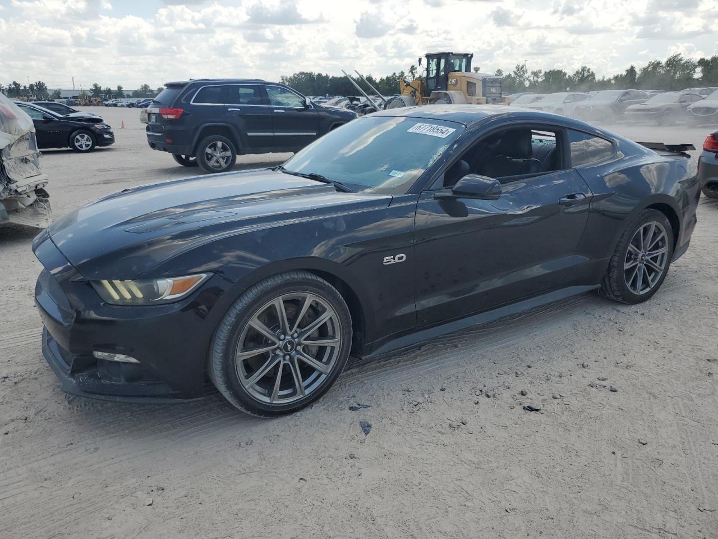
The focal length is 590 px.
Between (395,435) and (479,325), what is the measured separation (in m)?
1.56

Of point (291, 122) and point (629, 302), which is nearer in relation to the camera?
point (629, 302)

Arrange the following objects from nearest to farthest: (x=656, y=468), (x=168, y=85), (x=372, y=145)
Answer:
(x=656, y=468) < (x=372, y=145) < (x=168, y=85)

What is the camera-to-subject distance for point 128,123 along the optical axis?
3500 centimetres

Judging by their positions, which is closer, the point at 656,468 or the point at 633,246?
the point at 656,468

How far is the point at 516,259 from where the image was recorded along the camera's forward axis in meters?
3.86

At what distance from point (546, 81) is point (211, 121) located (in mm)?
73280

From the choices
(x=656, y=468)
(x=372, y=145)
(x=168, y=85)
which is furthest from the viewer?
(x=168, y=85)

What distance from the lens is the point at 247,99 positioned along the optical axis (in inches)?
458

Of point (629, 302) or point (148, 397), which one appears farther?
point (629, 302)

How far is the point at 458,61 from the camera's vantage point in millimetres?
21109

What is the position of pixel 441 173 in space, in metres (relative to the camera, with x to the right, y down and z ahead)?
(0.49, -0.57, 3.54)

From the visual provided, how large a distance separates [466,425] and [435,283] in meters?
0.85

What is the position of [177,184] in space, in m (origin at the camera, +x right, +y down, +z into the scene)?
(-1.24, -0.58, 4.07)

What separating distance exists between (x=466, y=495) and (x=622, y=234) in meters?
2.68

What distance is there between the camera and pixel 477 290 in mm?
3713

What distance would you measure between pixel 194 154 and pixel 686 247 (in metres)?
8.86

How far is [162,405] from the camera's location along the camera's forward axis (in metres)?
3.26

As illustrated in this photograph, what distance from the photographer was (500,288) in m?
3.82

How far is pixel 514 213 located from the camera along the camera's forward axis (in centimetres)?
378

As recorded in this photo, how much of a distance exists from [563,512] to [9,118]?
6643 mm

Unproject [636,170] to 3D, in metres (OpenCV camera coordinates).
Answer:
(2.08, -0.74, 4.46)

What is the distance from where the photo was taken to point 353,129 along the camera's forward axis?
4.39 m
